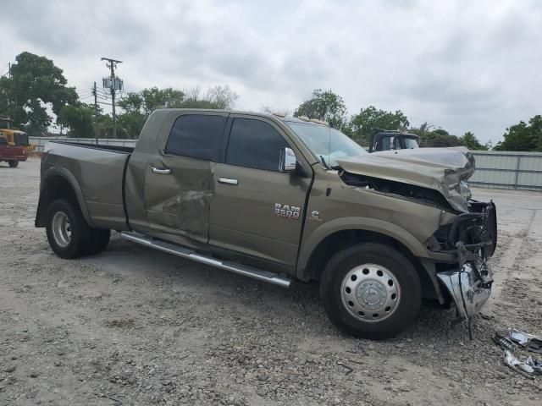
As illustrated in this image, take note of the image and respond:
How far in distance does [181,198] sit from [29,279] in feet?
6.59

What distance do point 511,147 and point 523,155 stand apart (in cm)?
1054

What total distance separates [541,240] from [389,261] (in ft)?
21.2

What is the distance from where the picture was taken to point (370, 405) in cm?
274

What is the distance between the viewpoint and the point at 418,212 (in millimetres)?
3307

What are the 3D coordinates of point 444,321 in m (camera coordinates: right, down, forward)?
(1.63, 1.12, 4.08)

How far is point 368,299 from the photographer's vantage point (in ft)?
11.5

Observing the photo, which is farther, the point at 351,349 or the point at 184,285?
the point at 184,285

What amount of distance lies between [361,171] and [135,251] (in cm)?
381

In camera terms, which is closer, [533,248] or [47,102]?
[533,248]

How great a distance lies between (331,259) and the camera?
3.71m

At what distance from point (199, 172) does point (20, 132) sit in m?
26.6

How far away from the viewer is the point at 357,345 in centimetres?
354

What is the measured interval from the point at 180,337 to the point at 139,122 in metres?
58.2

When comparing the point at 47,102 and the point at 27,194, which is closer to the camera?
the point at 27,194

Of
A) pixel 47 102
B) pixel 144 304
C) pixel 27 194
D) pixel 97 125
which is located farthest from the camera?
pixel 47 102

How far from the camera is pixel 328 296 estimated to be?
144 inches

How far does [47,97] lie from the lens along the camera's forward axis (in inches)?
2361

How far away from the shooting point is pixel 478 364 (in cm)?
329

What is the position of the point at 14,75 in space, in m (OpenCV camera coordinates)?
(-35.22, -17.52, 59.62)

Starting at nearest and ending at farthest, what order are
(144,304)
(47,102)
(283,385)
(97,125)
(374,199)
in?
(283,385) → (374,199) → (144,304) → (97,125) → (47,102)

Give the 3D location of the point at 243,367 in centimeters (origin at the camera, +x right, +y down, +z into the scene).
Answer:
(-20, 119, 313)

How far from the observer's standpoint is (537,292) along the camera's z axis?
201 inches
